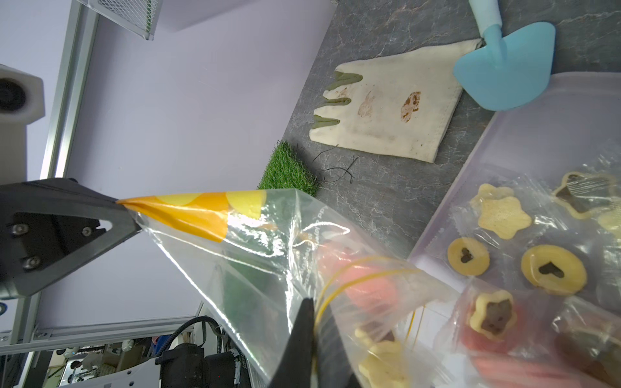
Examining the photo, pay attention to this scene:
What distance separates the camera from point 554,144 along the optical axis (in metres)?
0.17

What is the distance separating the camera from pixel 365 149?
0.31 m

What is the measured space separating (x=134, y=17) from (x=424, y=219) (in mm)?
451

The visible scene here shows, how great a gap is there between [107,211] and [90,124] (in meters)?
0.43

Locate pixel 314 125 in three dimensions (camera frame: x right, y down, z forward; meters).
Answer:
(0.006, -0.114, 0.422)

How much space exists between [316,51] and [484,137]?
1.511ft

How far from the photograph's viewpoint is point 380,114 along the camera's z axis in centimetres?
30.2

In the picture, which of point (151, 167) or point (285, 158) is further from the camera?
point (151, 167)

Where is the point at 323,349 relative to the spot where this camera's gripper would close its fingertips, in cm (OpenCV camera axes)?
(0.3, -0.5, -2.9)

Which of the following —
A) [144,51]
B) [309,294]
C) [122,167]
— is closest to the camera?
[309,294]

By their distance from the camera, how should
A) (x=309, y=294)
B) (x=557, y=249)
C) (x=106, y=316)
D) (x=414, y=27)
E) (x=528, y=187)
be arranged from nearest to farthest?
(x=309, y=294), (x=557, y=249), (x=528, y=187), (x=414, y=27), (x=106, y=316)

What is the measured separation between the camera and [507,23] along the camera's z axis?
0.702ft

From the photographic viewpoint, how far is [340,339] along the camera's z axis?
7.0cm

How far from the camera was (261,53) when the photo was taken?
0.50m

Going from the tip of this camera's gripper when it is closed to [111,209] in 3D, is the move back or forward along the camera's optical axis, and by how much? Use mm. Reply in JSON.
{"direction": "forward", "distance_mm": 38}

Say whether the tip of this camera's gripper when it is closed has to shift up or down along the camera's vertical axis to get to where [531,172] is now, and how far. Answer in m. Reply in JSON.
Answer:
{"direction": "up", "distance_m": 0.063}

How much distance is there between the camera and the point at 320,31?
0.53m

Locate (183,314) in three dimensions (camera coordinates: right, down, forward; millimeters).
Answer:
(-423, 388, 719)

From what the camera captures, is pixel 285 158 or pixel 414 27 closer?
pixel 414 27

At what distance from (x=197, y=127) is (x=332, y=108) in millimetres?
324

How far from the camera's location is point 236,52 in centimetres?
48.1

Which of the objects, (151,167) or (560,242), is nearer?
(560,242)

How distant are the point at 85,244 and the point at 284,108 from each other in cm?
49.0

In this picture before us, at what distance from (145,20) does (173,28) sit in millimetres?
130

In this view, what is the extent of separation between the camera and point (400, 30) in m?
0.32

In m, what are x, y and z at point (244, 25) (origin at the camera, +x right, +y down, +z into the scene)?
(-0.144, -0.327, 0.468)

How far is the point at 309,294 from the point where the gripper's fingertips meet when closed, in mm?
14
